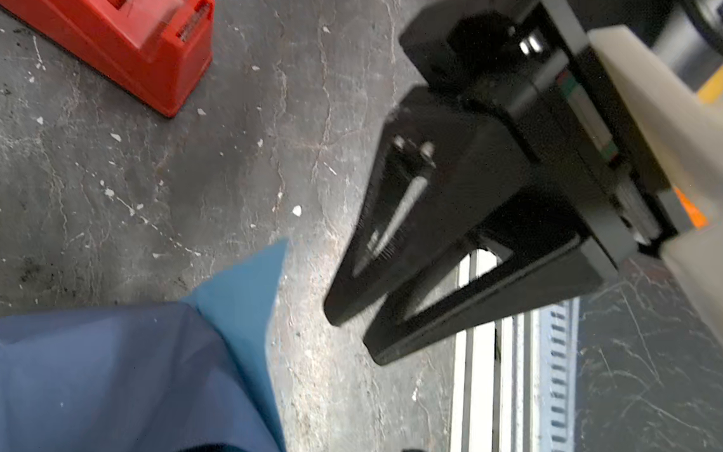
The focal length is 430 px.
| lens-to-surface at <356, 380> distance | 31.0 centimetres |
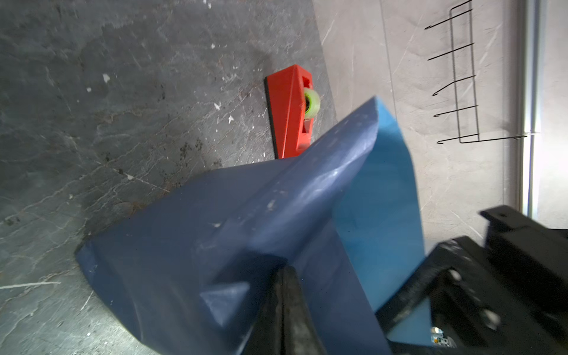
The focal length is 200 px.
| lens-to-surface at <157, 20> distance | 20.4 centimetres |
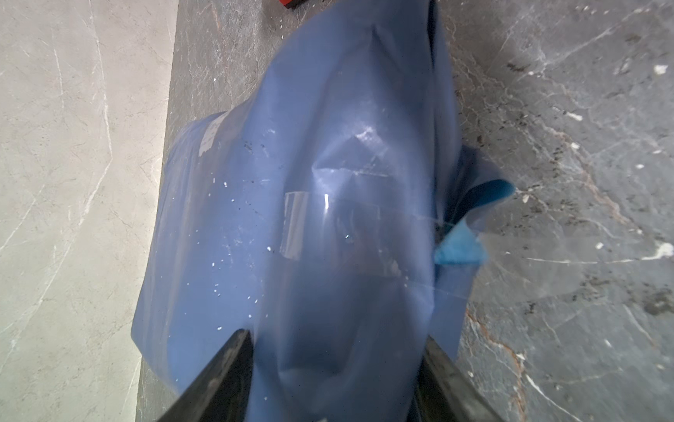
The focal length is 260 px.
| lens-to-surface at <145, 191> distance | 42.4 centimetres |
